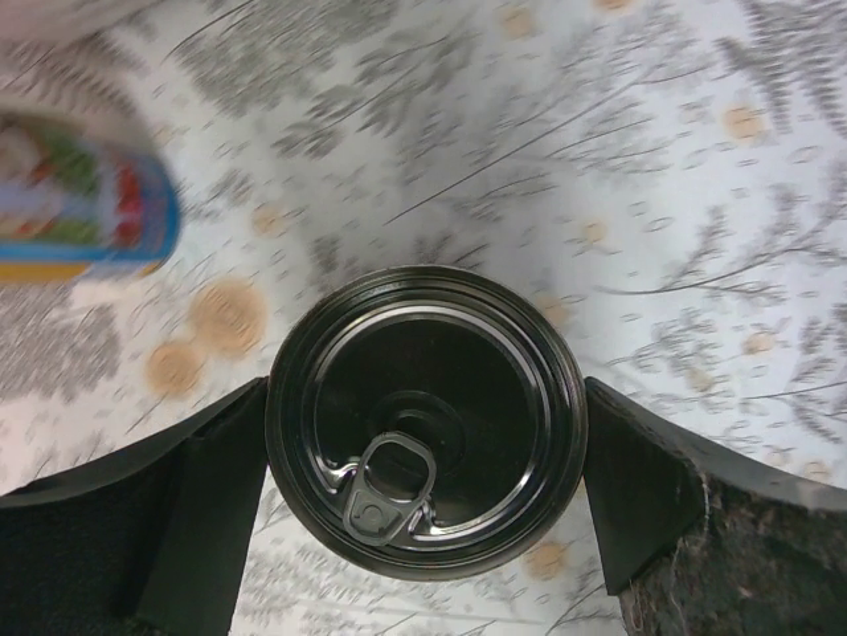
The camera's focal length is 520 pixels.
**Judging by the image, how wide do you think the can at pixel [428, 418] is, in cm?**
My estimate is 8.2 centimetres.

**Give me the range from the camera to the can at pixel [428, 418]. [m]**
The depth is 0.134 metres.

